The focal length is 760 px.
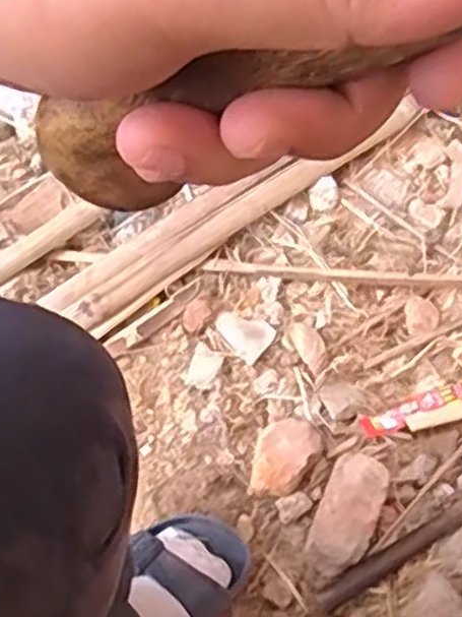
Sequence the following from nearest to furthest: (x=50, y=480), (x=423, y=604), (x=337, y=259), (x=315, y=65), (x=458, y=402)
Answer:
(x=315, y=65)
(x=50, y=480)
(x=423, y=604)
(x=458, y=402)
(x=337, y=259)

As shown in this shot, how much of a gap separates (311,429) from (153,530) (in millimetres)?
184

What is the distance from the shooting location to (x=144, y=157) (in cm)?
15.3

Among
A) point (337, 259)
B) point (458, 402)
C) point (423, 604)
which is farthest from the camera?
point (337, 259)

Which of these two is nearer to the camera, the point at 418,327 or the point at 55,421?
the point at 55,421

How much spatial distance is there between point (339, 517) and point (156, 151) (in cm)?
63.0

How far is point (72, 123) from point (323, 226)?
766 mm

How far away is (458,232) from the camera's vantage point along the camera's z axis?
905 millimetres

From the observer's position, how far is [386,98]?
0.157 metres

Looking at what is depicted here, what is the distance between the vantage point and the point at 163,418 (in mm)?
836

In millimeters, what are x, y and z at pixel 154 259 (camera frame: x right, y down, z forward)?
(-86, -56, 864)

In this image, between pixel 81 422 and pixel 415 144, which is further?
pixel 415 144

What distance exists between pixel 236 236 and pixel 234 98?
755 millimetres

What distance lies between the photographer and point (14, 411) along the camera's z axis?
14.69 inches

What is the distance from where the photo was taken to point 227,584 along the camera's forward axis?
0.730 metres

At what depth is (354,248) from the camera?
2.980 feet

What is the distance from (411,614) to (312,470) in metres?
0.157

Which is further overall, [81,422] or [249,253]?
[249,253]

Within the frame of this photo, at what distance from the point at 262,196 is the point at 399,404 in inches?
11.13

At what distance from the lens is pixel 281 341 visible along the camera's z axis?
858 millimetres

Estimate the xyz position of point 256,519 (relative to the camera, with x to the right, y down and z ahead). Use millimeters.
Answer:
(26, 211, 788)

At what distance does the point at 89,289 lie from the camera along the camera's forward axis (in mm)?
843

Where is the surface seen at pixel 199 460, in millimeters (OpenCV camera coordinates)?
(-33, 159, 820)
